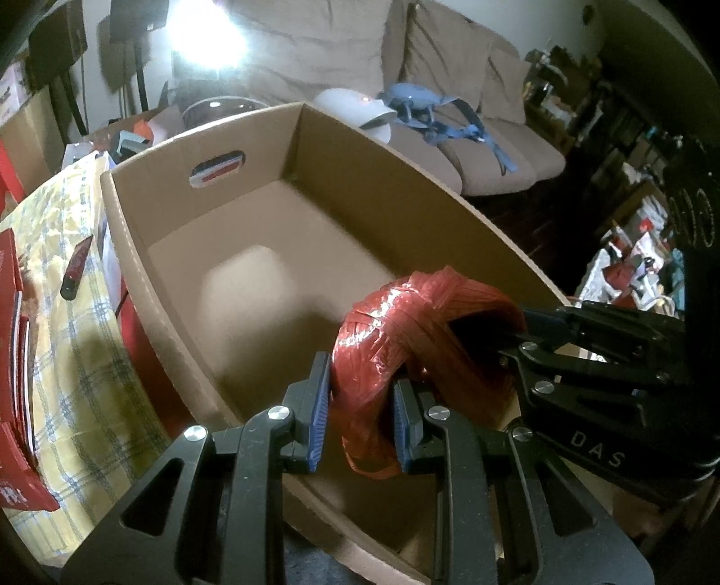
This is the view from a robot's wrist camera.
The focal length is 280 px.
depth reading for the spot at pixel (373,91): 780 millimeters.
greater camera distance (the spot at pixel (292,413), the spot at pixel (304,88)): The spot at pixel (304,88).
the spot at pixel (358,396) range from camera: 95 millimeters.
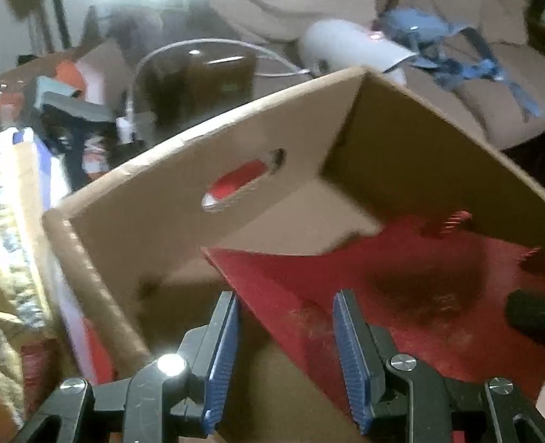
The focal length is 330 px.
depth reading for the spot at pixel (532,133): 764 millimeters.
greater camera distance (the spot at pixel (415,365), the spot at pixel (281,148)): The spot at pixel (281,148).
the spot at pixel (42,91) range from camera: 425 millimeters.
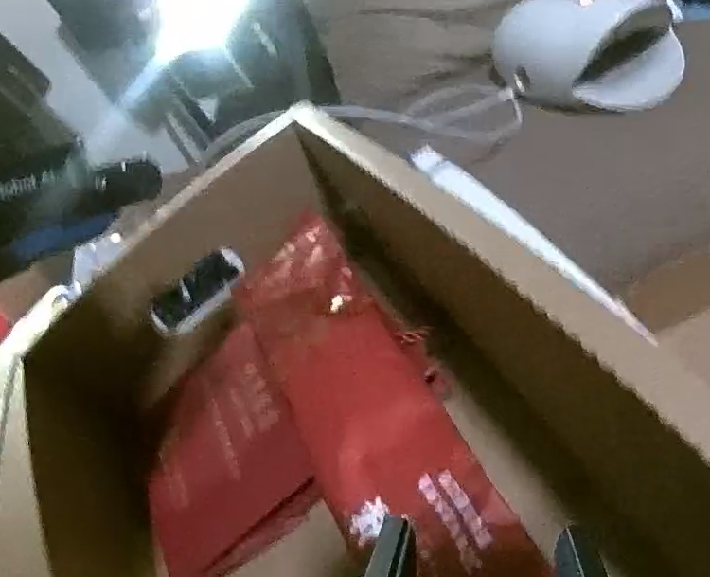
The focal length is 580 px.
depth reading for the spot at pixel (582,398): 142 millimeters.
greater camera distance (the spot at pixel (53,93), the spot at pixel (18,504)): The spot at pixel (53,93).
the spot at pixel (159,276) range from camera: 348 millimeters.
